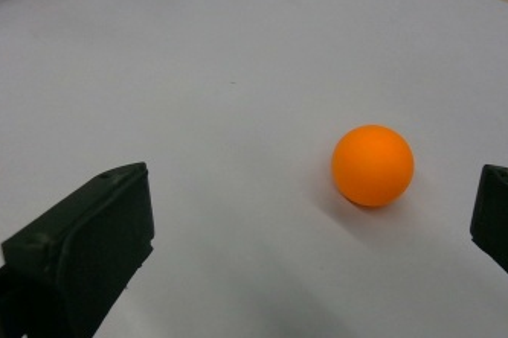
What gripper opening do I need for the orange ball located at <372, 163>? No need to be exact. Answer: 4 centimeters
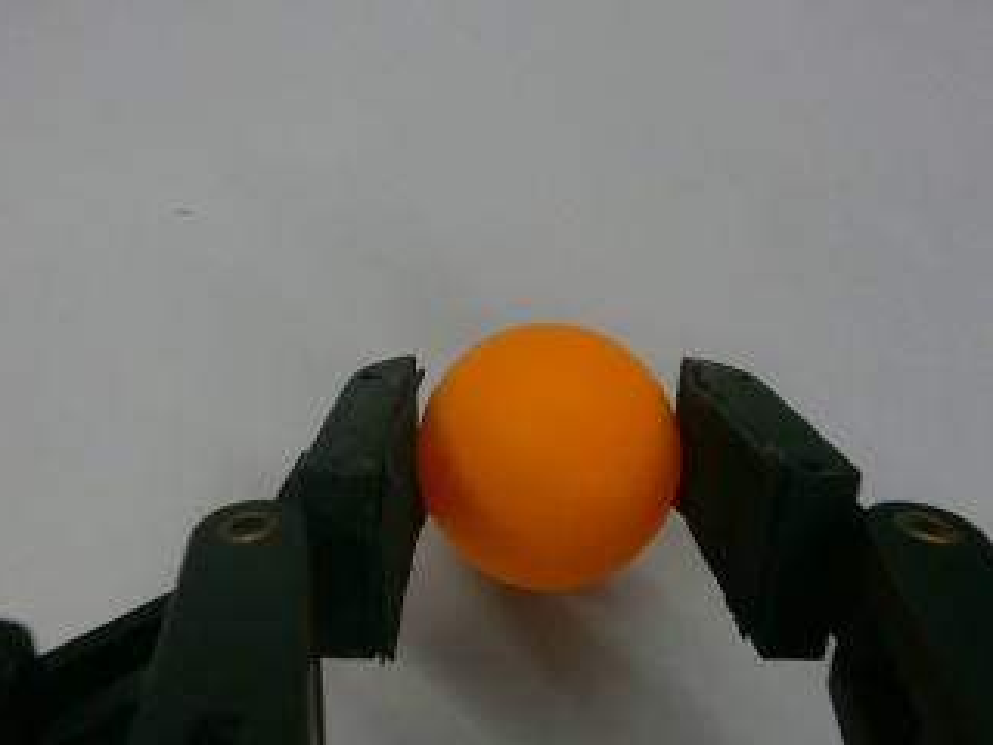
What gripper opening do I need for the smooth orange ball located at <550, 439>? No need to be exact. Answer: 3 centimeters
